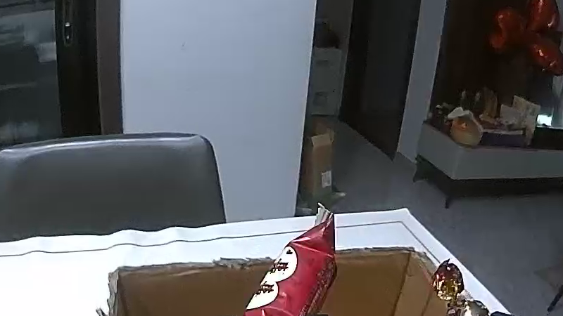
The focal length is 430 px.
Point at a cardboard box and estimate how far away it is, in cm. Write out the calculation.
Location: (317, 180)
Opposite edges: (316, 199), (318, 119)
Apparent span = √((318 − 316)² + (199 − 119)²) = 80 px
Real span ≈ 29.9 cm
Distance = focal length × real span / apparent span = 430 × 29.9 / 80 = 160.7 cm
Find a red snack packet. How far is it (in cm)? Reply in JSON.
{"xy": [290, 294], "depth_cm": 12.8}
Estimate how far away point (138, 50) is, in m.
1.16
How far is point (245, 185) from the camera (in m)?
1.49
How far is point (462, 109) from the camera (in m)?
2.19
